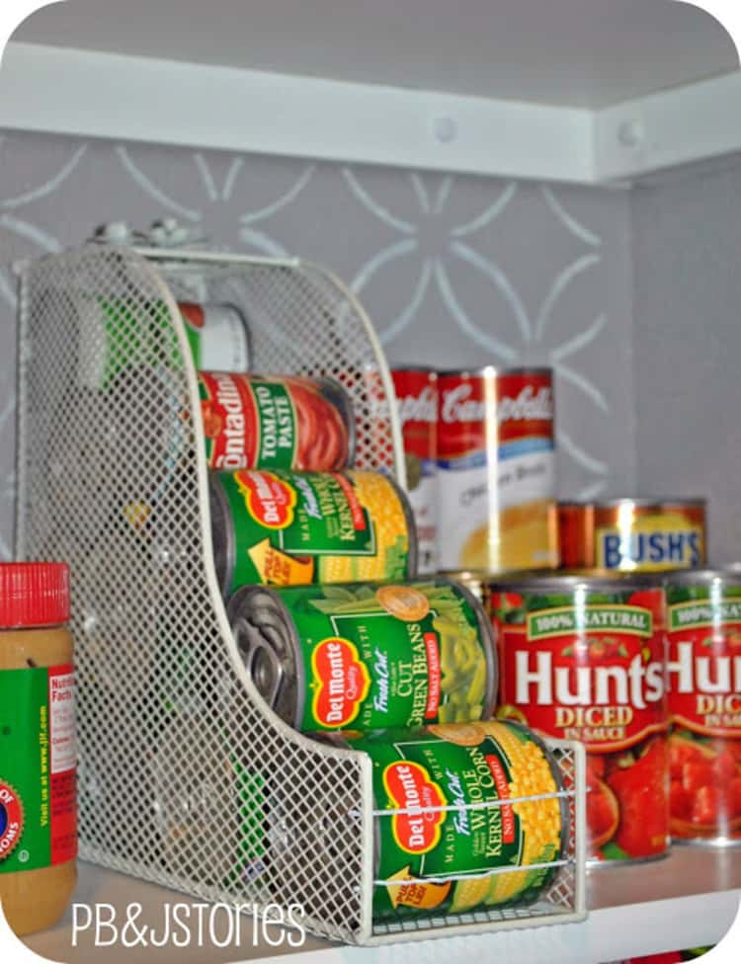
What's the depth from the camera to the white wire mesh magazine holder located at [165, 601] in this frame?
Roughly 1.191 m.

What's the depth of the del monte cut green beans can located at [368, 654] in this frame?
Roughly 1.122 m.

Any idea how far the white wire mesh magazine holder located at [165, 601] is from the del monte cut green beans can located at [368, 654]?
approx 0.118 m

